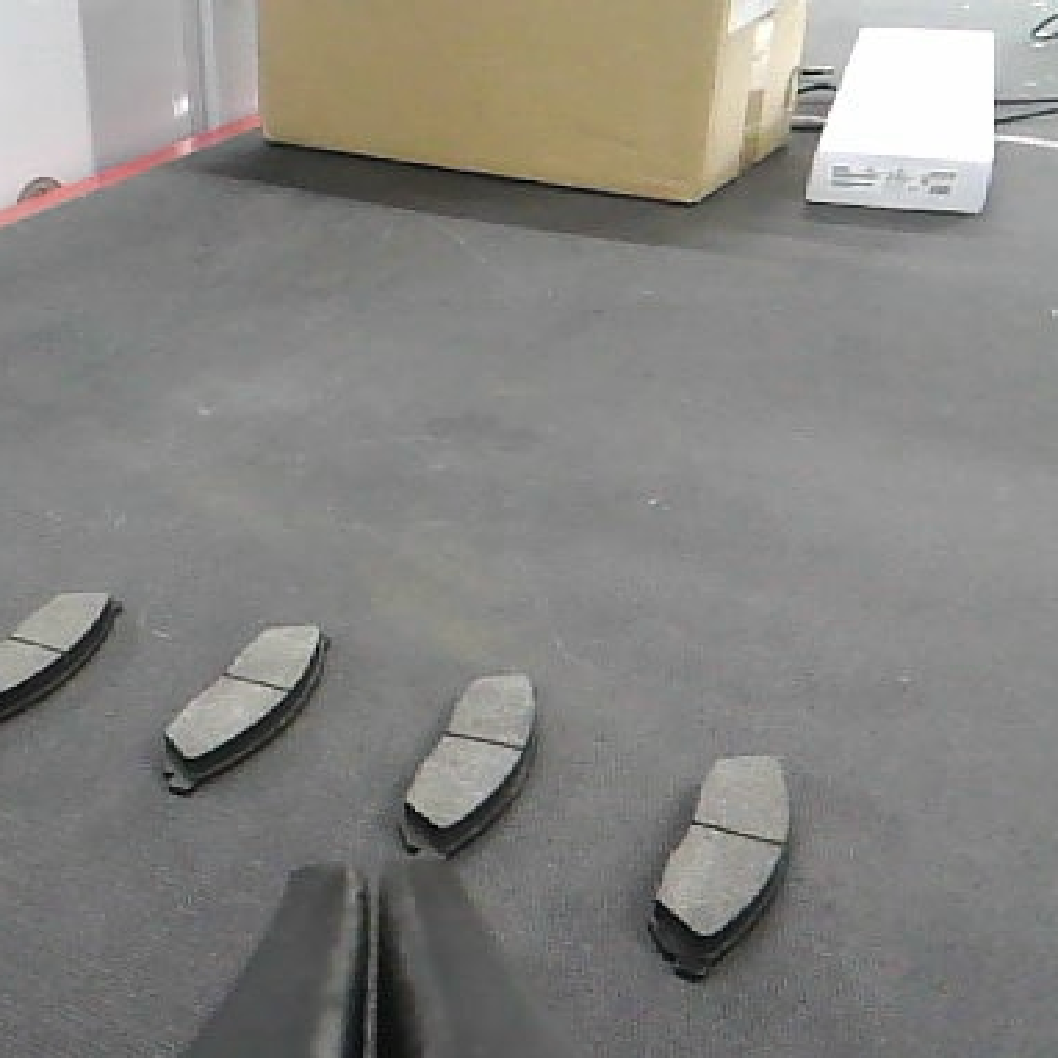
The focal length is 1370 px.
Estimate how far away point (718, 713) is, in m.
0.567
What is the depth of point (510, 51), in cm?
119.1
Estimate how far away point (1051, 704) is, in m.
0.569
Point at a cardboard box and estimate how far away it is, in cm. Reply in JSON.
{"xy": [652, 98], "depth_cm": 114.5}
